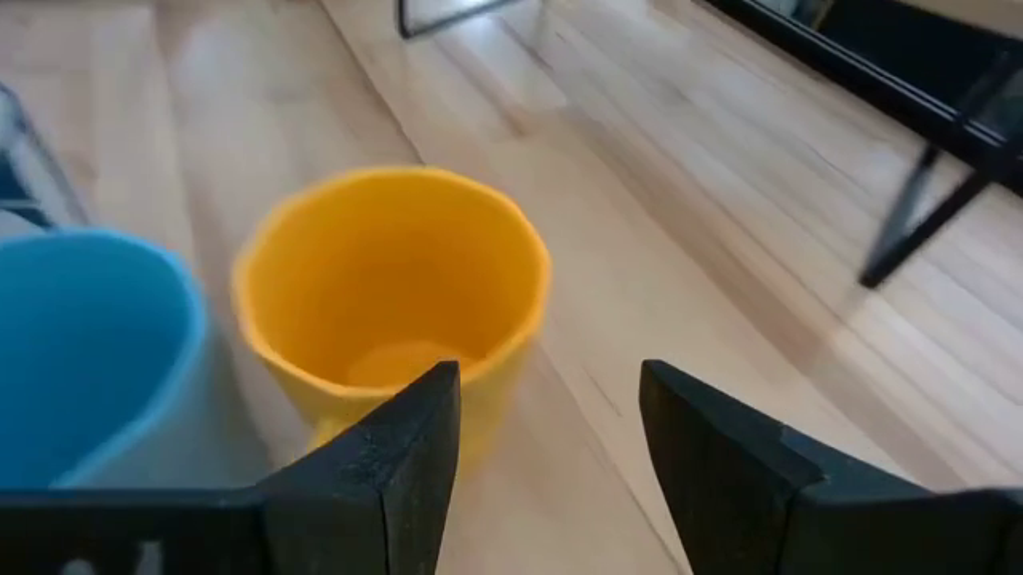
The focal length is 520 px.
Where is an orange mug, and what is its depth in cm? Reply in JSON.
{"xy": [392, 296], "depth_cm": 21.2}
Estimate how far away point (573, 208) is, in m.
0.320
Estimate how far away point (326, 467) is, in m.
0.062
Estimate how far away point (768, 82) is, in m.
0.452
